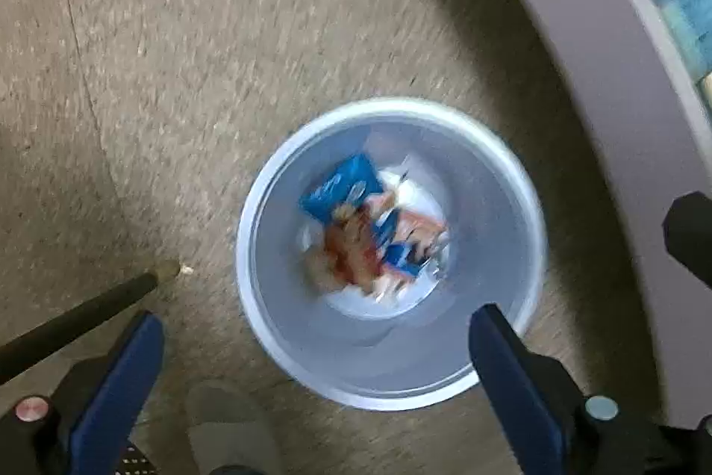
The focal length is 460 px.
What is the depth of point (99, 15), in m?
0.67
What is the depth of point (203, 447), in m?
0.56
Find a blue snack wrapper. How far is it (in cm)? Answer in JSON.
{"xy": [354, 181], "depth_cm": 50.4}
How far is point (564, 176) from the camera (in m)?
0.60
